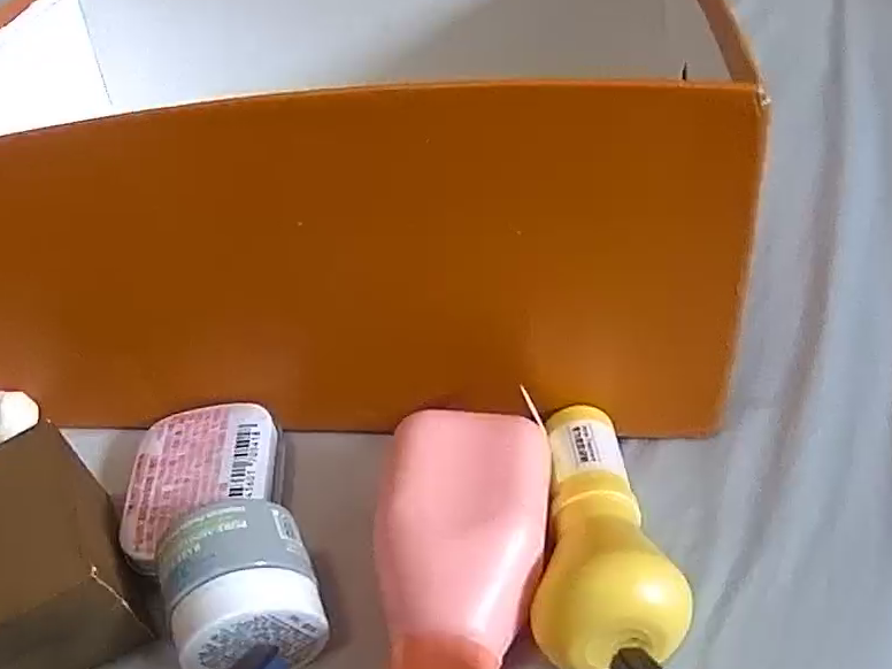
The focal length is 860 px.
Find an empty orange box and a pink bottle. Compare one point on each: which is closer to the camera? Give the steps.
Empty orange box: pixel (304, 260), depth ~ 22.0 cm
Pink bottle: pixel (459, 559), depth ~ 19.5 cm
Comparison: 19.5 < 22.0
Closer to the camera: pink bottle
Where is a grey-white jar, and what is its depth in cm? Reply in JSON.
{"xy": [240, 593], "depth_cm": 19.7}
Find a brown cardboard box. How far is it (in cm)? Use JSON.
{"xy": [28, 582], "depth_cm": 19.9}
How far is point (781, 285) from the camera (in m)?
0.301
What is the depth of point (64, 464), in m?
0.218
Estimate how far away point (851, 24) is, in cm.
48.0
